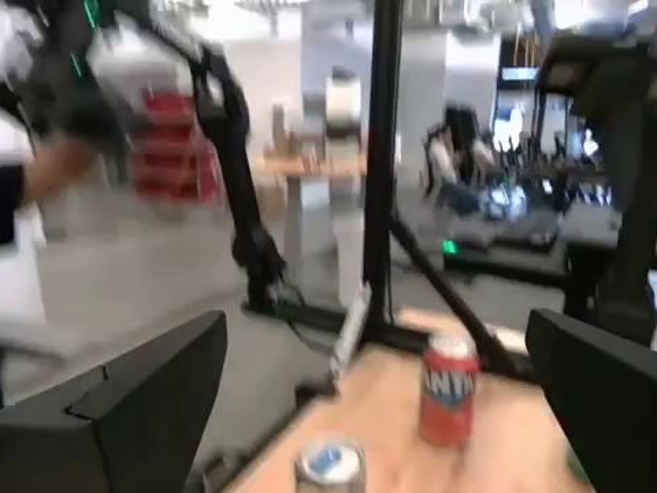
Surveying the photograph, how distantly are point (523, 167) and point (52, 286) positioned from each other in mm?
4276

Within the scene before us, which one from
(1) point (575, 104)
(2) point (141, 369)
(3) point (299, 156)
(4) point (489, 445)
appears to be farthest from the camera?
(3) point (299, 156)

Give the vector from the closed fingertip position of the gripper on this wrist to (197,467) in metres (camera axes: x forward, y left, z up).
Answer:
(0.321, 0.139, -0.194)

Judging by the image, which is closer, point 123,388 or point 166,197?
point 123,388

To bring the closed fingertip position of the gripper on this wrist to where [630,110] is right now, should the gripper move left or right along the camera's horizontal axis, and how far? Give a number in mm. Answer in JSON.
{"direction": "right", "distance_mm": 155}

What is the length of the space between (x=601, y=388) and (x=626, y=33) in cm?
24.5

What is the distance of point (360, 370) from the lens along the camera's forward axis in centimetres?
68.6

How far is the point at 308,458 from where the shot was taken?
317 mm

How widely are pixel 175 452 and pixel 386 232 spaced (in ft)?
2.122

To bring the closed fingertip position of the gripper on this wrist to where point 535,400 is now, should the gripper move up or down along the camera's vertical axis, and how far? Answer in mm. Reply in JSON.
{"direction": "down", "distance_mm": 198}

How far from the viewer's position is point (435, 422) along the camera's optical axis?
0.512m

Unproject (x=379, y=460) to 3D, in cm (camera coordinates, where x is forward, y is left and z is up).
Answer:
(50.0, -5.9, -24.3)

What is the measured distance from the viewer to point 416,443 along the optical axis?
20.81 inches

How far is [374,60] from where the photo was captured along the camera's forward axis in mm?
670

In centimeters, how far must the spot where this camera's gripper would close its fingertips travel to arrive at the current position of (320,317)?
74.1

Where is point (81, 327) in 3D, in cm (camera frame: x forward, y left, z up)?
(274.6, 150.8, -49.8)

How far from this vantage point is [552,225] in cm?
127.9

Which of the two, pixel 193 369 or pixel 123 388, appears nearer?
pixel 123 388

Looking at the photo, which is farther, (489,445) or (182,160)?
(182,160)

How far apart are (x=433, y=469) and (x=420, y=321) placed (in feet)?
1.305

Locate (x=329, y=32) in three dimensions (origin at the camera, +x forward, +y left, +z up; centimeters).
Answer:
(425.3, -1.0, 204.2)

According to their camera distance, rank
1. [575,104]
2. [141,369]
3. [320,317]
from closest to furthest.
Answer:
[141,369], [575,104], [320,317]

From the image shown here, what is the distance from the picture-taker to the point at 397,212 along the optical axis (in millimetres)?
713

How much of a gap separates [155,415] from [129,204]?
502.0 centimetres

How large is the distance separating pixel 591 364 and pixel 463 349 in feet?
1.460

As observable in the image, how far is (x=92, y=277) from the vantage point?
3.552 metres

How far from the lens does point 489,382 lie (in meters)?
0.658
